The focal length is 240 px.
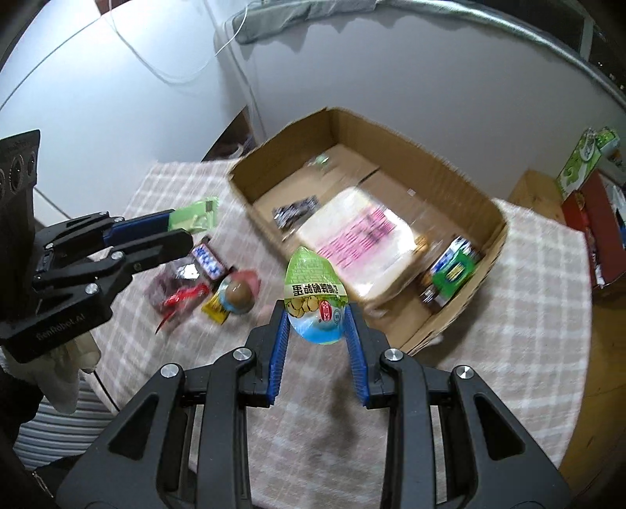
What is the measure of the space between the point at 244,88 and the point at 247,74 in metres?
0.06

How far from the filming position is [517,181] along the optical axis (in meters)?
0.58

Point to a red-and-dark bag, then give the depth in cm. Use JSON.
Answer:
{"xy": [175, 290], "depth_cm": 23.7}

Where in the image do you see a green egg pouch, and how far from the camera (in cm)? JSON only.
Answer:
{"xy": [316, 304], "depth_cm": 10.9}

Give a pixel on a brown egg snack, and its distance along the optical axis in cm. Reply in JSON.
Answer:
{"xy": [234, 296], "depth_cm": 22.9}

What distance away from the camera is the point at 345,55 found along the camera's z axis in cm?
46.8

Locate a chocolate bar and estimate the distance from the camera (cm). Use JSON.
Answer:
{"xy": [207, 261], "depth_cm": 25.2}

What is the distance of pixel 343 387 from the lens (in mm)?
188

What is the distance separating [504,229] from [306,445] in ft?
0.86

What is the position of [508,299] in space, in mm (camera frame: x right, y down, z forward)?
(203, 54, 187)

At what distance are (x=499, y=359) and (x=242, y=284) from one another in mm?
272

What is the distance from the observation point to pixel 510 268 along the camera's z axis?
20.0 cm

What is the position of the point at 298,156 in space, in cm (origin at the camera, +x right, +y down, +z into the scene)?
(-2.1, -11.9, 29.7)

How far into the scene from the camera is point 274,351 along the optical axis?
0.271 feet

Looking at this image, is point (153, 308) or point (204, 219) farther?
point (153, 308)

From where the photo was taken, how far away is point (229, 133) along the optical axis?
30.48 inches

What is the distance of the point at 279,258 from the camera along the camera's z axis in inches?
10.24

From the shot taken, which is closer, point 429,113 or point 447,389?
point 447,389

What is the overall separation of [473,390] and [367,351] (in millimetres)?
42

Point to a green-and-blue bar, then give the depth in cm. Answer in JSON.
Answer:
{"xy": [450, 274], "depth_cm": 18.3}

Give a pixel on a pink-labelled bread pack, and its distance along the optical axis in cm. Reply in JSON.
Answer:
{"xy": [360, 243], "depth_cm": 20.2}

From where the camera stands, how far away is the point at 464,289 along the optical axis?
0.17 meters

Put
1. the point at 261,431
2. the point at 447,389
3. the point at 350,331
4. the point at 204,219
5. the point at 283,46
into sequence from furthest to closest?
1. the point at 283,46
2. the point at 261,431
3. the point at 204,219
4. the point at 350,331
5. the point at 447,389
